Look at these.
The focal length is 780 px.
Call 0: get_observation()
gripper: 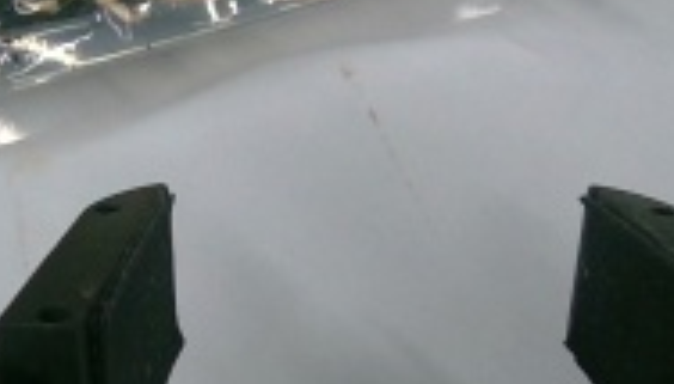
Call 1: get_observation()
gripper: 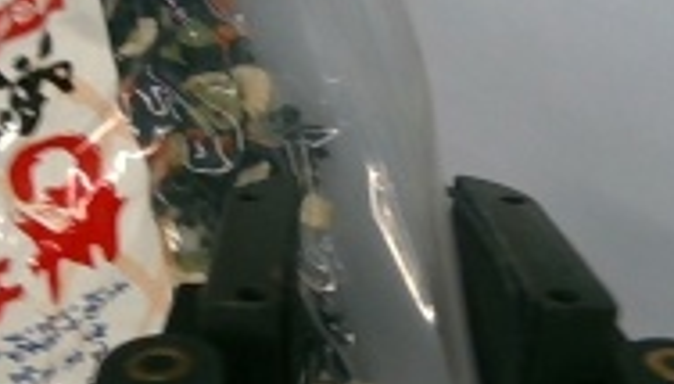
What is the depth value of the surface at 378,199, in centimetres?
roughly 12.7 cm
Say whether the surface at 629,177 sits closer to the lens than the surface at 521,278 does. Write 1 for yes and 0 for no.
0
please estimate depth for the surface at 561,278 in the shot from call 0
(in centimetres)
roughly 14.2 cm
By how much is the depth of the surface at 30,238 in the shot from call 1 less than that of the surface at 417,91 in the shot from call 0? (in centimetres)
2.5 cm
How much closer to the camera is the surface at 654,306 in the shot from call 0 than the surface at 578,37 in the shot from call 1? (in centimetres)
6.0 cm
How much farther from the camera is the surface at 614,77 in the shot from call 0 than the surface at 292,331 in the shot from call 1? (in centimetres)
8.2 cm
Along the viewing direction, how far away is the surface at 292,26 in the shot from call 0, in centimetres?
roughly 18.1 cm
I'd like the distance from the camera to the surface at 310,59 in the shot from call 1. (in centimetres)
roughly 14.9 cm
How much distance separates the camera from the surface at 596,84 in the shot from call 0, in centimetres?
roughly 16.6 cm
